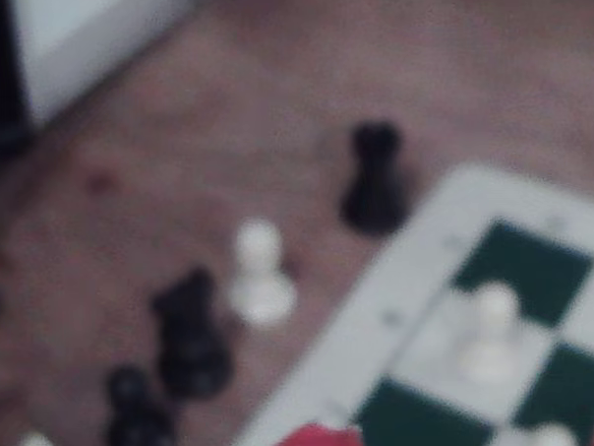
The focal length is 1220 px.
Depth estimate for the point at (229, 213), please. 34.8 cm
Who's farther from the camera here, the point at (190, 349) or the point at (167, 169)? the point at (167, 169)
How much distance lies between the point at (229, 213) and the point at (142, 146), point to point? 3.9 cm
